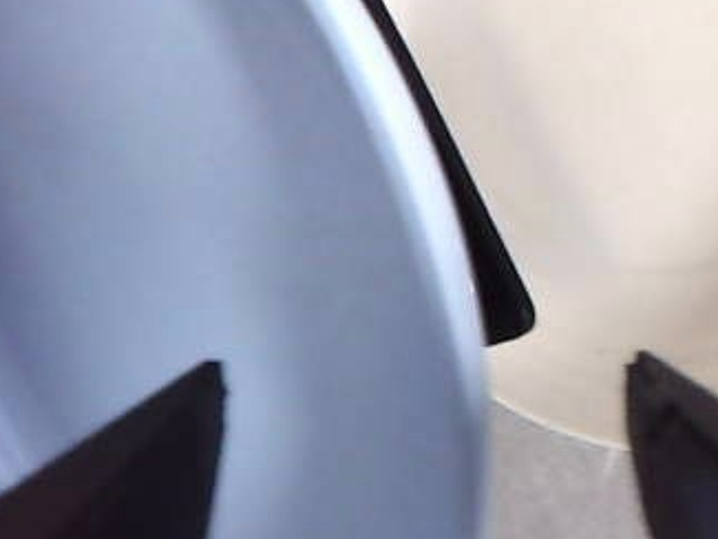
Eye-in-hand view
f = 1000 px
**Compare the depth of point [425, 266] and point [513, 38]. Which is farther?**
The farther one is point [513, 38].

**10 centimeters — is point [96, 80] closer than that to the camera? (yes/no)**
no

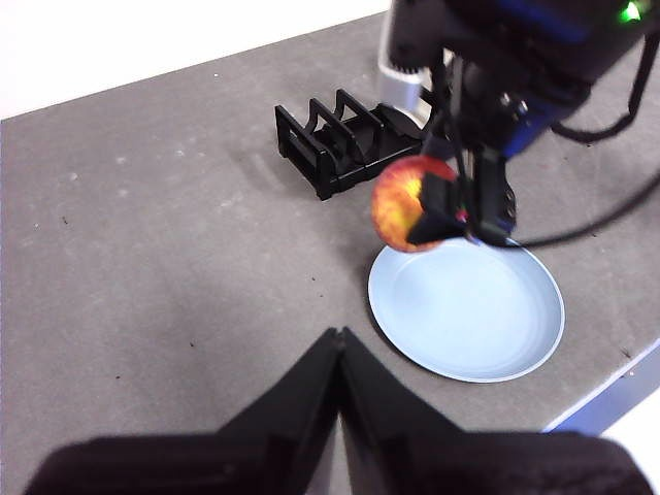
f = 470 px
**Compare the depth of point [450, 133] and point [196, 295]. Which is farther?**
The farther one is point [196, 295].

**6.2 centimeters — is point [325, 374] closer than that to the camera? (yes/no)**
no

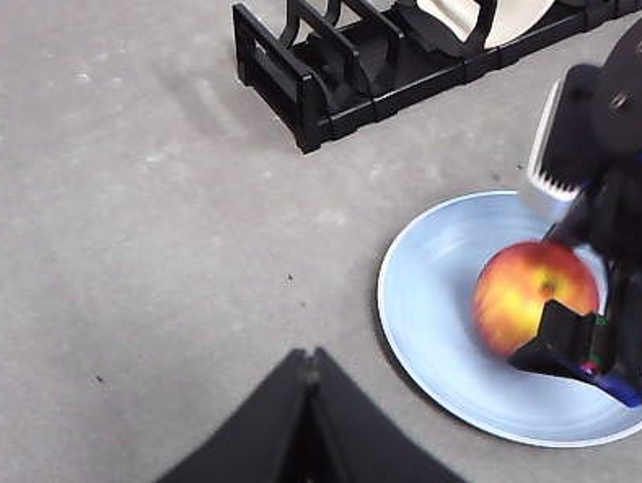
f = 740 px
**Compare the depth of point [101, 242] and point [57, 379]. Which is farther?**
The farther one is point [101, 242].

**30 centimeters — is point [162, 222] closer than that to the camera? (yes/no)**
no

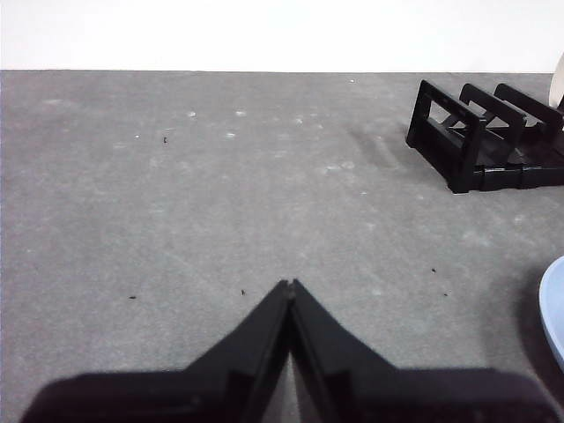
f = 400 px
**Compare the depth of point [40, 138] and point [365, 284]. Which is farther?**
The farther one is point [40, 138].

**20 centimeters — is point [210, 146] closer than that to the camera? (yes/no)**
no

